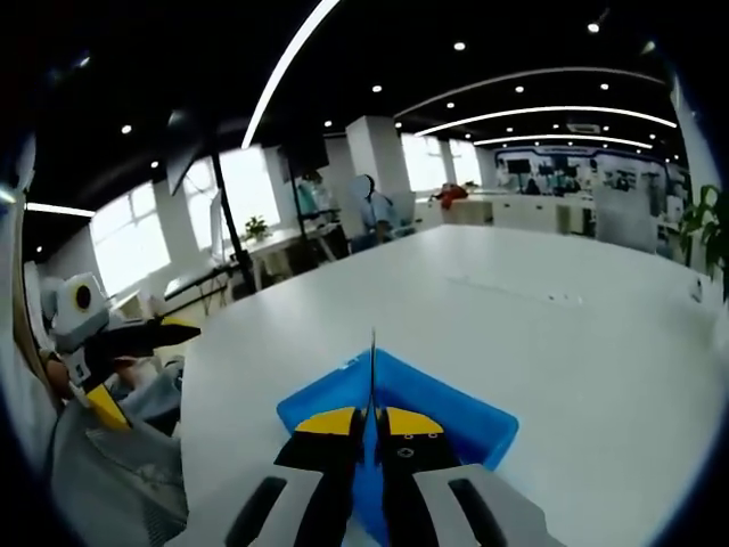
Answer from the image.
deeper object, the point at x=530, y=399 vs the point at x=523, y=203 ... The point at x=523, y=203
camera range to the point at x=485, y=362 ... 26.0 centimeters
farther from lens, the point at x=407, y=123 or the point at x=327, y=305 ... The point at x=407, y=123
range the point at x=407, y=123 to the point at x=530, y=399 ... 538.6 centimeters
the point at x=185, y=300 camera range ... 335.7 centimeters
